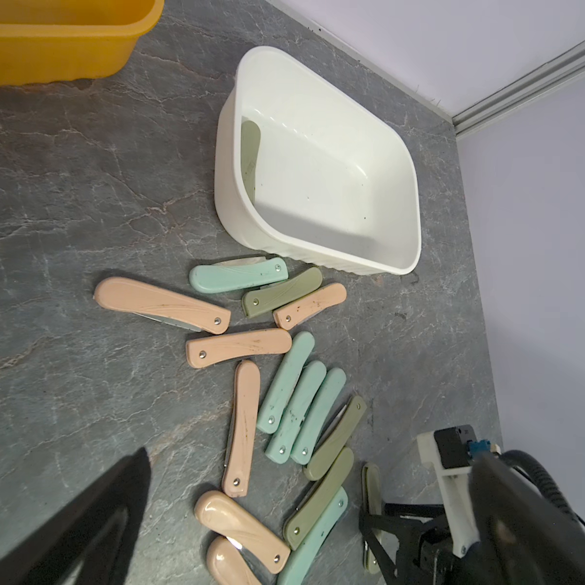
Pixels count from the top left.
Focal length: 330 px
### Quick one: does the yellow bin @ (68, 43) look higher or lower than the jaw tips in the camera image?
higher

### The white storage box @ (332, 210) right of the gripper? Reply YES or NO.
YES

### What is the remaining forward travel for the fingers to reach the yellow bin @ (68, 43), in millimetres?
167

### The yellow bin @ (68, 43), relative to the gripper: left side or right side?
left

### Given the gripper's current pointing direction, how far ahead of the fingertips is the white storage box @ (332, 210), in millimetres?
330

